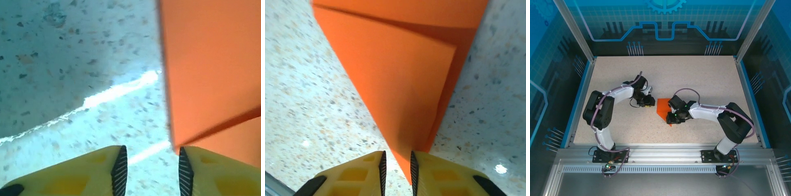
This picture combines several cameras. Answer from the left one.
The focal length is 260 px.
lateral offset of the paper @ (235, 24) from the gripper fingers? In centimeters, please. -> Probably 4.3 centimeters to the right.
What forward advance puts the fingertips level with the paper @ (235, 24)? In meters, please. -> 0.063 meters ahead.
